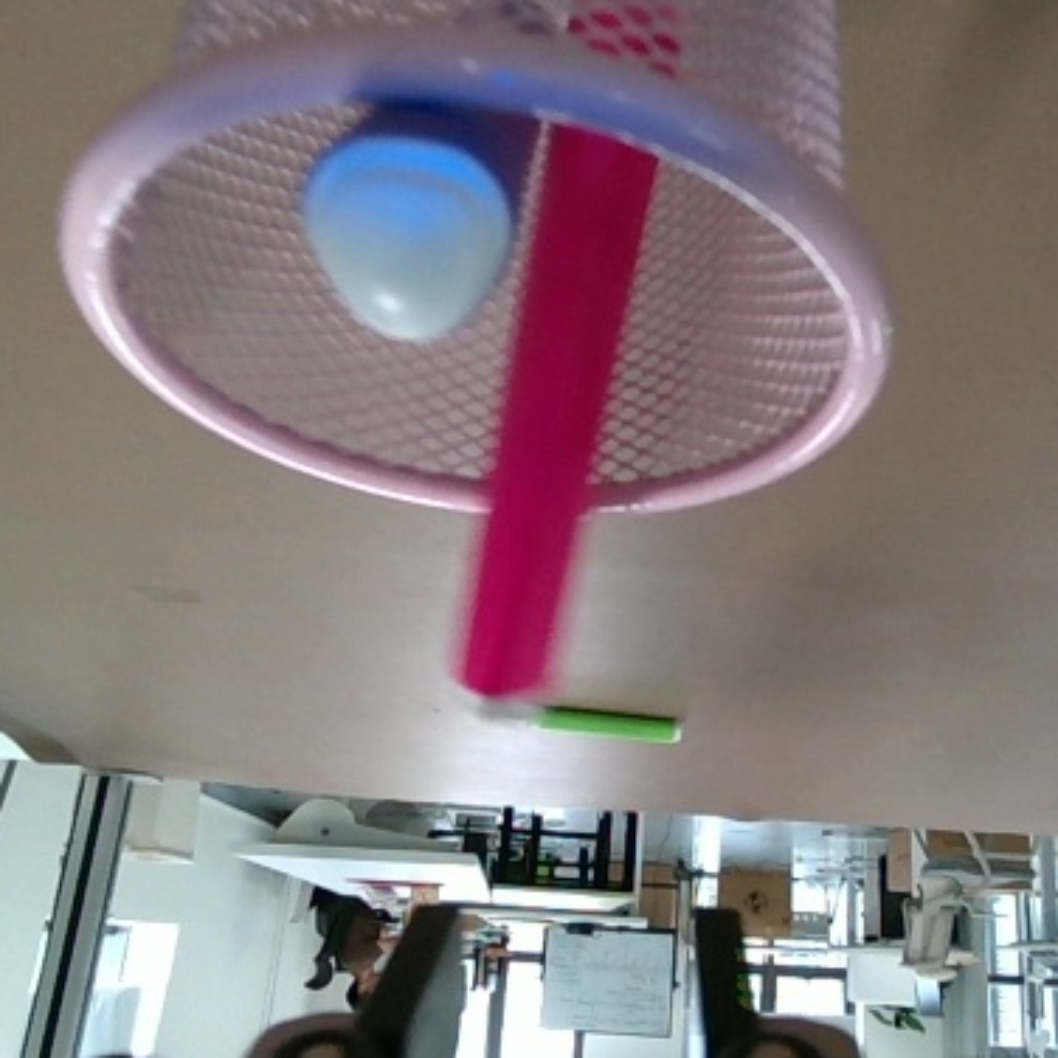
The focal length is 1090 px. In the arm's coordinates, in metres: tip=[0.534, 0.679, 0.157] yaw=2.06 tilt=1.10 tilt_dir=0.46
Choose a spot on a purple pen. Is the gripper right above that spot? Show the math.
Purple pen: pixel (412, 215)
Going straight down, the gripper lands at: (646, 121)
Offset right in the image ~ -0.017 m
Offset up in the image ~ 0.088 m (measured in the arm's xy plane; from this camera angle, the point appears below the landing spot)
Image right, in the arm's axes = (cos(yaw), sin(yaw)) = (cos(2.06), sin(2.06)) = (-0.470, 0.883)
Image up, in the arm's axes = (-sin(yaw), cos(yaw)) = (-0.883, -0.470)
Move = offset right * image right + offset up * image up = -0.017 * (-0.470, 0.883) + 0.088 * (-0.883, -0.470) = (-0.070, -0.056) m
New position = tip + move = (0.534, 0.679) + (-0.070, -0.056) = (0.464, 0.623) m
Distance to move = sqrt((-0.070)**2 + (-0.056)**2) = 0.090 m
Lined up (within 0.02 m)? 0.090 >= 0.02, so no
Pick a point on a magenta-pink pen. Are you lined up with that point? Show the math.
Magenta-pink pen: pixel (558, 406)
Going straight down, the gripper lands at: (646, 121)
Offset right in the image ~ -0.005 m
Offset up in the image ~ 0.052 m (measured in the arm's xy plane; from this camera angle, the point appears below the landing spot)
Image right, in the arm's axes = (cos(yaw), sin(yaw)) = (cos(2.06), sin(2.06)) = (-0.470, 0.883)
Image up, in the arm's axes = (-sin(yaw), cos(yaw)) = (-0.883, -0.470)
Move = offset right * image right + offset up * image up = -0.005 * (-0.470, 0.883) + 0.052 * (-0.883, -0.470) = (-0.044, -0.029) m
New position = tip + move = (0.534, 0.679) + (-0.044, -0.029) = (0.490, 0.650) m
Distance to move = sqrt((-0.044)**2 + (-0.029)**2) = 0.053 m
Lined up (within 0.02 m)? 0.053 >= 0.02, so no
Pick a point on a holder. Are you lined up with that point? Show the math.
Holder: pixel (733, 322)
Going straight down, the gripper lands at: (646, 121)
Offset right in the image ~ 0.016 m
Offset up in the image ~ 0.053 m (measured in the arm's xy plane; from this camera angle, the point appears below the landing spot)
Image right, in the arm's axes = (cos(yaw), sin(yaw)) = (cos(2.06), sin(2.06)) = (-0.470, 0.883)
Image up, in the arm's axes = (-sin(yaw), cos(yaw)) = (-0.883, -0.470)
Move = offset right * image right + offset up * image up = 0.016 * (-0.470, 0.883) + 0.053 * (-0.883, -0.470) = (-0.054, -0.011) m
New position = tip + move = (0.534, 0.679) + (-0.054, -0.011) = (0.480, 0.668) m
Distance to move = sqrt((-0.054)**2 + (-0.011)**2) = 0.055 m
Lined up (within 0.02 m)? 0.055 >= 0.02, so no
